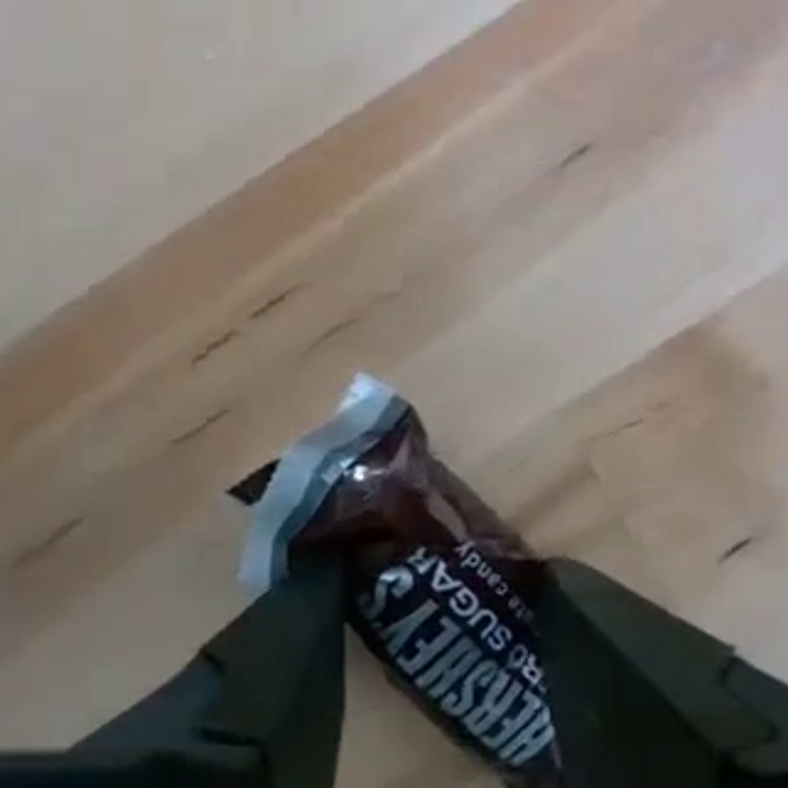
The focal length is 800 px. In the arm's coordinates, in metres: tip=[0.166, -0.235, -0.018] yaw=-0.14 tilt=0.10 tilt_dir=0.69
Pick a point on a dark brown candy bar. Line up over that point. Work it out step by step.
Dark brown candy bar: pixel (435, 641)
Spot straight below the gripper: (443, 587)
Gap right in the picture ≈ -0.003 m
Gap up in the picture ≈ 0.001 m
Picture right, in the arm's axes = (cos(yaw), sin(yaw)) = (cos(-0.14), sin(-0.14)) = (0.990, -0.140)
Picture up, in the arm's axes = (-sin(yaw), cos(yaw)) = (0.140, 0.990)
Move = gap right × picture right + gap up × picture up = -0.003 × (0.990, -0.140) + 0.001 × (0.140, 0.990) = (-0.003, 0.001) m
Goal = tip + move = (0.166, -0.235) + (-0.003, 0.001) = (0.163, -0.234) m
Length of the move = √((-0.003)² + 0.001²) = 0.003 m
Lined up before the move (within 0.02 m)? 0.003 < 0.02, so yes
